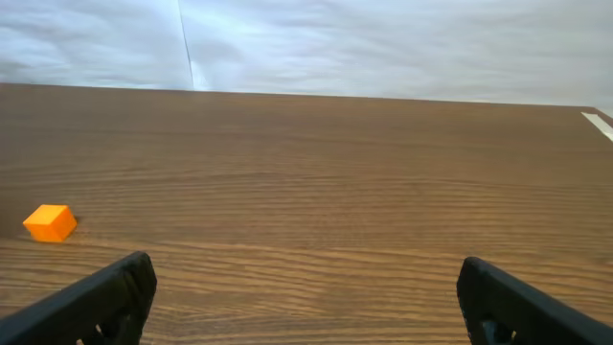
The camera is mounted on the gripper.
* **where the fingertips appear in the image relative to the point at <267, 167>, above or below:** below
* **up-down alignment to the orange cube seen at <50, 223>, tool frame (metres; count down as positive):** 0.110
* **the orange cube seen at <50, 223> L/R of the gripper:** left
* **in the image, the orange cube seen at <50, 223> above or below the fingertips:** above
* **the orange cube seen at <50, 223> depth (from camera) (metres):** 0.301
